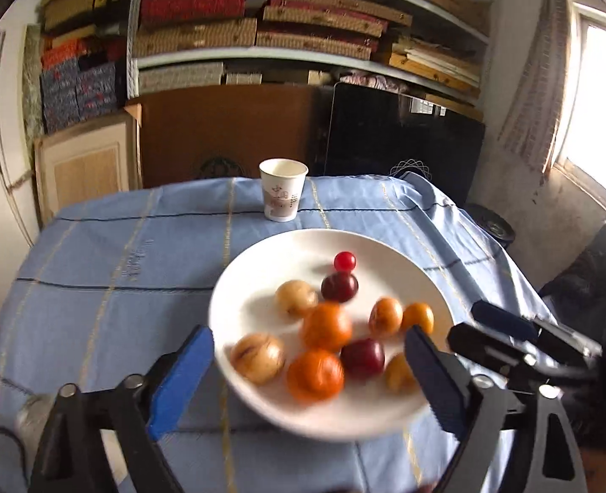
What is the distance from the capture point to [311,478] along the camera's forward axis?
14.6 cm

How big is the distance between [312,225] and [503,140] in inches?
56.88

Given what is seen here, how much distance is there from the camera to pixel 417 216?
478mm

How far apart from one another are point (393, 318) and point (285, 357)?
10.9 cm

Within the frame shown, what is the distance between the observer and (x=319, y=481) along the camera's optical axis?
0.14m

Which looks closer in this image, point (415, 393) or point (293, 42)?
point (415, 393)

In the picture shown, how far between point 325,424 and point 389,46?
1441 mm

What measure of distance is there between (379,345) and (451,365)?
0.466 feet

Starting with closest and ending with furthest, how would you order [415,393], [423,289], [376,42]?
[415,393], [423,289], [376,42]

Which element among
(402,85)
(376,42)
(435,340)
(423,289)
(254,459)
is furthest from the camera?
(402,85)

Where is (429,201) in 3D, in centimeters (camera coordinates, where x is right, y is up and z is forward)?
(27.7, 10.1, 51.8)

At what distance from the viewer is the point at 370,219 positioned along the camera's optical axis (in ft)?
1.48

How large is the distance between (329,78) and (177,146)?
2.649 feet

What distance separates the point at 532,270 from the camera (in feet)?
3.41

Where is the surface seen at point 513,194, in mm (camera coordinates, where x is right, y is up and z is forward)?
(1230, 325, 1137)

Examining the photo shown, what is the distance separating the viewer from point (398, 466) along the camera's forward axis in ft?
0.50

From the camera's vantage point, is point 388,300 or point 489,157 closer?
point 388,300

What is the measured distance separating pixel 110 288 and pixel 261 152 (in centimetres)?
101.0

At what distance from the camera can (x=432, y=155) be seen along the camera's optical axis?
1225 mm

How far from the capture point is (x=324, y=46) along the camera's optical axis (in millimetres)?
914

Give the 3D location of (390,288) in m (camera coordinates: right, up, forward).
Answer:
(0.111, -0.053, 0.314)

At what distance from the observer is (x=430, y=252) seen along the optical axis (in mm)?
397

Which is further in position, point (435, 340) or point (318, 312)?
point (435, 340)
